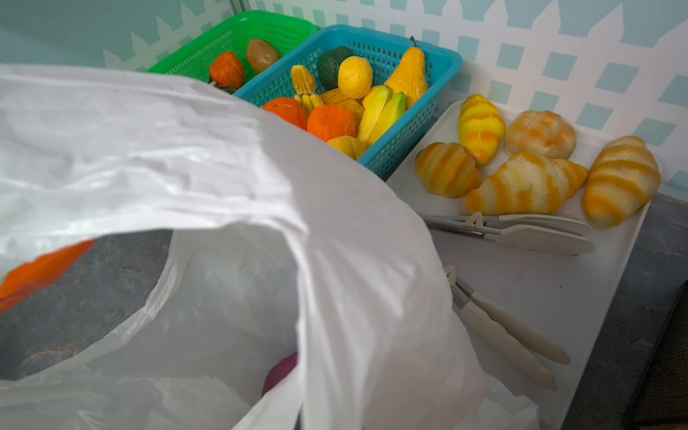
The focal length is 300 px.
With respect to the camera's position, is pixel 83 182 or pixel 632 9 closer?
pixel 83 182

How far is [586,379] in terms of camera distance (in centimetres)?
28.0

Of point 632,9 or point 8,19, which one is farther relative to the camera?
point 8,19

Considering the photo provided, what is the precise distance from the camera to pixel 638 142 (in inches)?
14.75

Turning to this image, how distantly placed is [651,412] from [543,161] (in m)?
0.237

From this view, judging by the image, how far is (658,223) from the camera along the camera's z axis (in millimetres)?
353

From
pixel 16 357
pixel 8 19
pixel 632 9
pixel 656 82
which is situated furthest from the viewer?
pixel 8 19

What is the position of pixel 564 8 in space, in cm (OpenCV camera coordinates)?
(25.1, -22.1, 35.8)

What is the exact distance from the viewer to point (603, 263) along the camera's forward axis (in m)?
0.330

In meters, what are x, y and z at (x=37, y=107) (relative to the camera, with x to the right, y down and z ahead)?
(-0.071, -0.023, 0.065)

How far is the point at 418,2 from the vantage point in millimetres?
456

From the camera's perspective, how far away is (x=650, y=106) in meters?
0.365

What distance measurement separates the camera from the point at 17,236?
58mm

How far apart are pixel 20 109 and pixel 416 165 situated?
0.405 m

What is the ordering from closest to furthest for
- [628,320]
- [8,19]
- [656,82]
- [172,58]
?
[628,320]
[656,82]
[8,19]
[172,58]

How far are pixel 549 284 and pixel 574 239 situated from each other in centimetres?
5.2

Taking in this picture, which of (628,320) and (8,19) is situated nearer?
(628,320)

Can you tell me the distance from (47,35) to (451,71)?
0.652 metres

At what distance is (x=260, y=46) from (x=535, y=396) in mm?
699

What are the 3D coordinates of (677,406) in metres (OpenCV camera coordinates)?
(0.237, 0.129, 0.220)

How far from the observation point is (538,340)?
0.897 ft

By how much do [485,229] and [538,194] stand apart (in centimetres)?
7.2

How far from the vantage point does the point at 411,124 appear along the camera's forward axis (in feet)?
1.334
